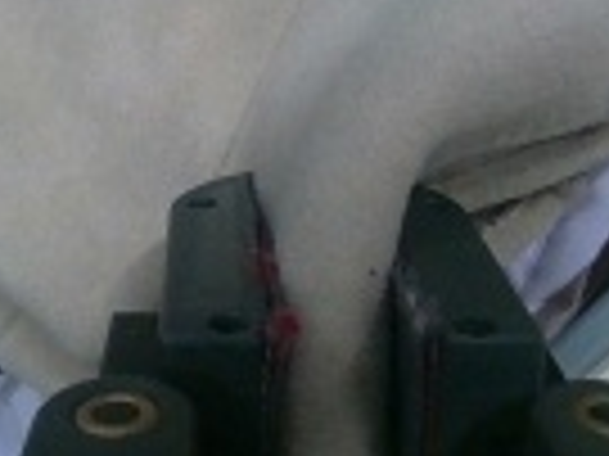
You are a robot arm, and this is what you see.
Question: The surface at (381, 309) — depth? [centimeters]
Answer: 9.0 centimeters.

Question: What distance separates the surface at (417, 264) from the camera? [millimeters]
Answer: 86 millimeters.

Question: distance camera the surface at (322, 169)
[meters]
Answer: 0.094 meters.

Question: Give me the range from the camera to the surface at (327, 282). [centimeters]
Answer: 9.1 centimeters.

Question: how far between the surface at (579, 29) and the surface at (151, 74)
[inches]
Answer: 1.8 inches.

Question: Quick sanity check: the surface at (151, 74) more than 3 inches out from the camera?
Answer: Yes.

